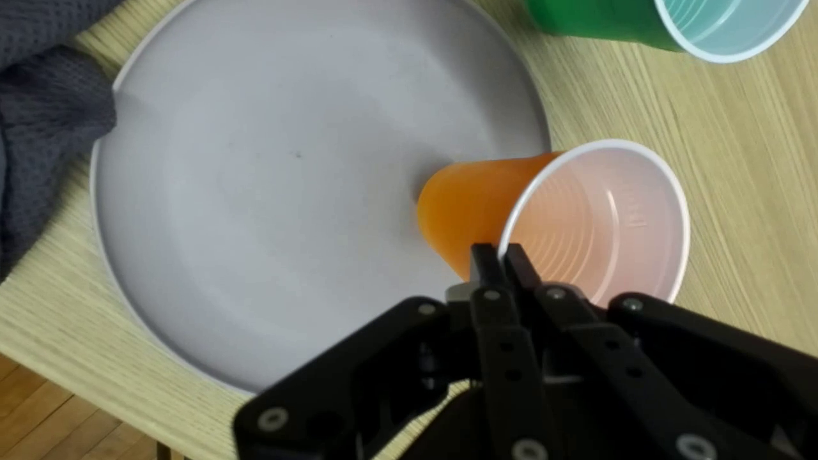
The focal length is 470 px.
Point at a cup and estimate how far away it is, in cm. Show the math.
Pixel: (719, 29)
Edges: (546, 31), (786, 31)
Apparent size = 786 - 546 = 240 px
Actual size: about 11.6 cm
Depth = focal length * actual size / apparent size = 470 * 11.6 / 240 = 22.7 cm
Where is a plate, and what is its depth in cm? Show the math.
Pixel: (302, 103)
Edges: (105, 257), (512, 48)
Apparent size = sqrt((512 - 105)^2 + (257 - 48)^2) = 458 px
Actual size: about 25.5 cm
Depth = focal length * actual size / apparent size = 470 * 25.5 / 458 = 26.2 cm
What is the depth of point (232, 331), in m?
0.286
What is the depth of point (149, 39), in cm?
22.5
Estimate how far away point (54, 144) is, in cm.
20.4
